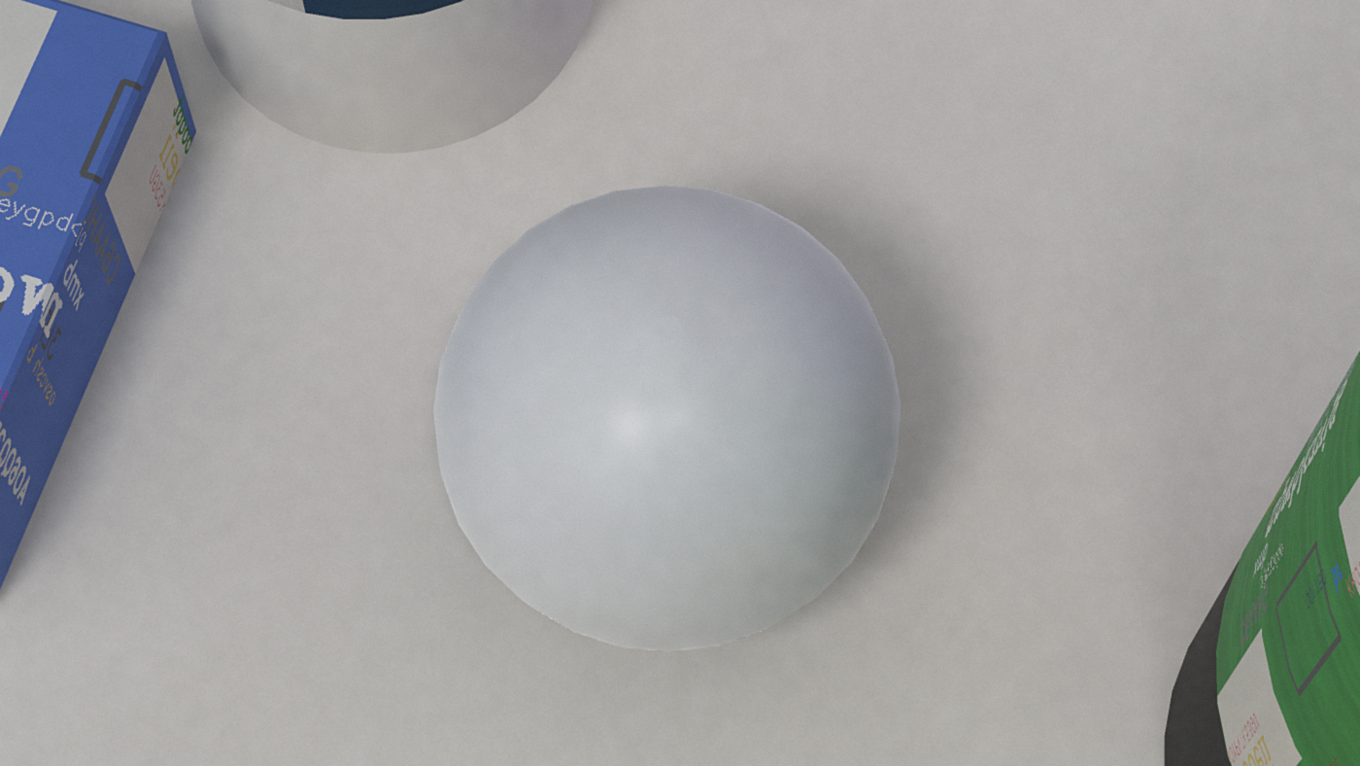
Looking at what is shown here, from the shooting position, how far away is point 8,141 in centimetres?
40.0

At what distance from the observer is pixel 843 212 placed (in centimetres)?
43.3

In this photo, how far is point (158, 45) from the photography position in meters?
0.407

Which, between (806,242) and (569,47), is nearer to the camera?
(806,242)

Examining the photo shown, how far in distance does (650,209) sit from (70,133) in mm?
83

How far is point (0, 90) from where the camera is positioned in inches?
15.87

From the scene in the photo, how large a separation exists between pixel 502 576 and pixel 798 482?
0.139ft

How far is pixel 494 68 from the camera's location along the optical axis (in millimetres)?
422

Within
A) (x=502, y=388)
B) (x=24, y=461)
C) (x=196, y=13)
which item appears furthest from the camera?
(x=196, y=13)

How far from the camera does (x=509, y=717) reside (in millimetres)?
404

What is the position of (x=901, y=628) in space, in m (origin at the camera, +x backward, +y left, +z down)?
(-0.410, -0.030, 0.033)

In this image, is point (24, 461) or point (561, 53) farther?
point (561, 53)

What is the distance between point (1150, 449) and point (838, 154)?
62mm

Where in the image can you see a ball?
(666,418)

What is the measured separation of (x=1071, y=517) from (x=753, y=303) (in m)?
0.074

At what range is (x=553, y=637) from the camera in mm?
409

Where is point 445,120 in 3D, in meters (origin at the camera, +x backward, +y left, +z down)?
(-0.429, 0.033, -0.037)

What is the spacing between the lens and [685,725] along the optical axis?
1.327 feet
